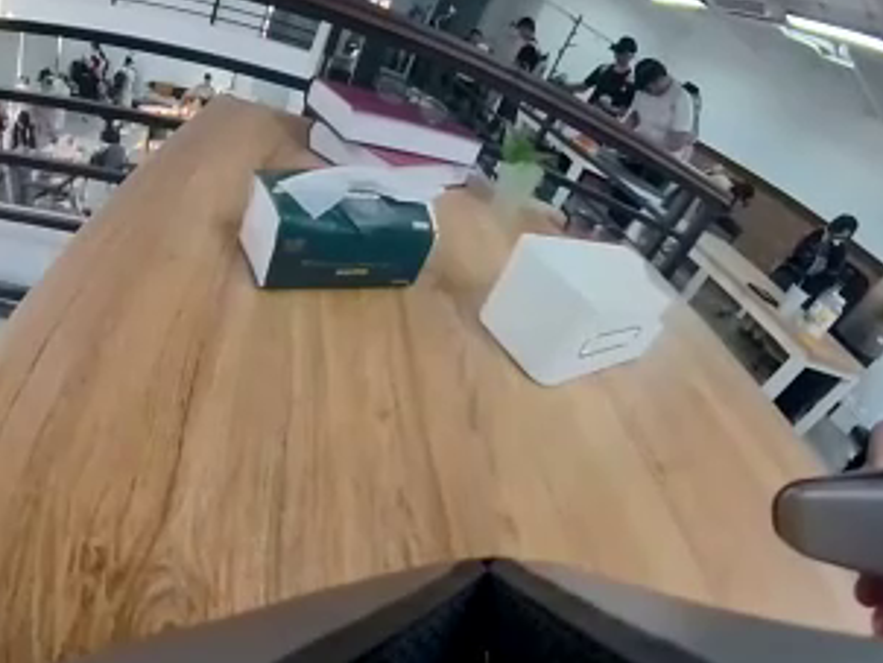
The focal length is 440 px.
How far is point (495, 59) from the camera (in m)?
1.018
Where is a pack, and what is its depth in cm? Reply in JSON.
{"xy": [337, 232], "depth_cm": 34.7}
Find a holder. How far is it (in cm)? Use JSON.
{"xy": [574, 308], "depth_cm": 38.7}
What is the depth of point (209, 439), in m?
0.231
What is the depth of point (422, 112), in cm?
67.1
